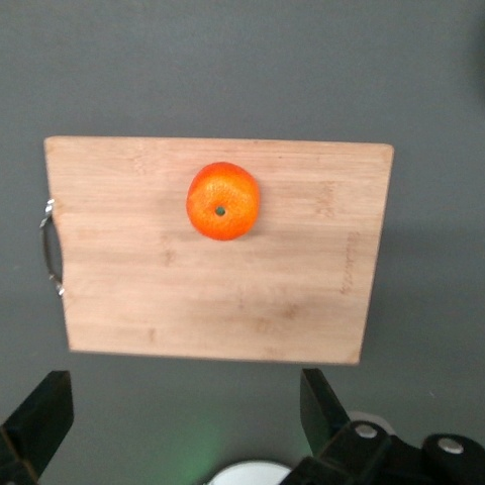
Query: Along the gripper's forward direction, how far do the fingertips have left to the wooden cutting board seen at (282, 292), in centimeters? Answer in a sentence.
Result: Measured along the approach axis, the fingertips are short of the wooden cutting board seen at (282, 292) by 25.0 centimeters.
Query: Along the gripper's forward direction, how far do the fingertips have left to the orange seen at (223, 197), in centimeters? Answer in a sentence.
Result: Measured along the approach axis, the fingertips are short of the orange seen at (223, 197) by 17.3 centimeters.
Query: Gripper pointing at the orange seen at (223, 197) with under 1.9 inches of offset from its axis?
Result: no
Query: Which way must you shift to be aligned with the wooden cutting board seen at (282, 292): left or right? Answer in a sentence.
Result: Horizontally, the wooden cutting board seen at (282, 292) is offset from the gripper to the right.
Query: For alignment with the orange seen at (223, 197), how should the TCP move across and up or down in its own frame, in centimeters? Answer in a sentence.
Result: To center the orange seen at (223, 197) on the tool axis, the gripper moves 2.0 centimeters to the right and 8.9 centimeters up.
